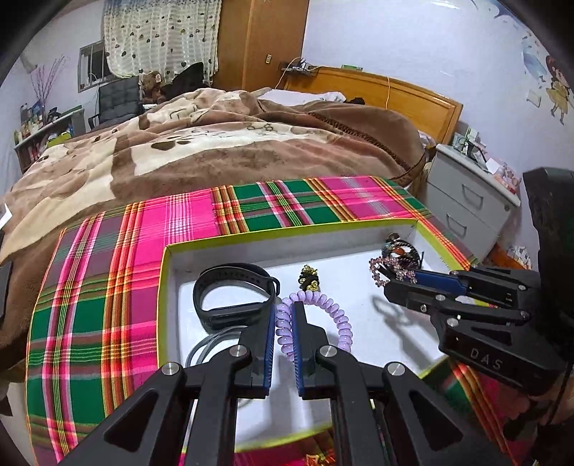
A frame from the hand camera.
### Between the spot at (x=334, y=77) and the pink-and-green plaid cloth at (x=108, y=287), how far is it, in m? Roughly is fine.
1.77

### Find the distance between the spot at (x=450, y=330) and the spot at (x=225, y=100). Give it in m. Roughly is fine.
1.27

### How far off is the pink-and-green plaid cloth at (x=108, y=287) from whoever took this picture, in m? Roughly is fine.
0.16

### What distance is there between the spot at (x=201, y=219) and the spot at (x=359, y=323), in m? Roughly is fine.
0.20

### Compute the depth of the spot at (x=450, y=330) in camera coordinates. Give it in m. Roughly is fine.
0.08

